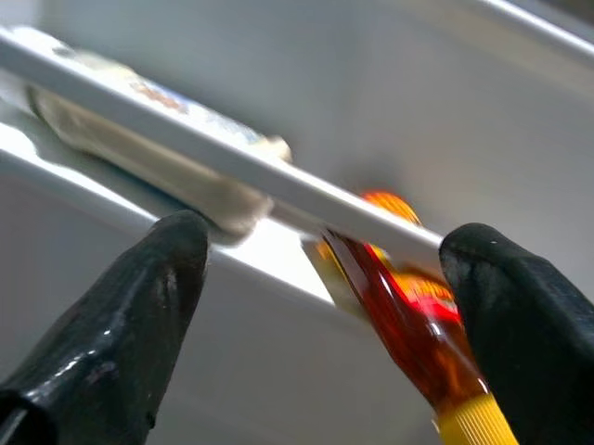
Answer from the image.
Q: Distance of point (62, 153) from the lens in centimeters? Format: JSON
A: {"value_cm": 17.7}
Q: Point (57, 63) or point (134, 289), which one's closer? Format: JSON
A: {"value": "point (134, 289)"}
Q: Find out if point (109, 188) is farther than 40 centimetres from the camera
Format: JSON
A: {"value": false}
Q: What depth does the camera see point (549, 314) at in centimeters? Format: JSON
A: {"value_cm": 6.2}
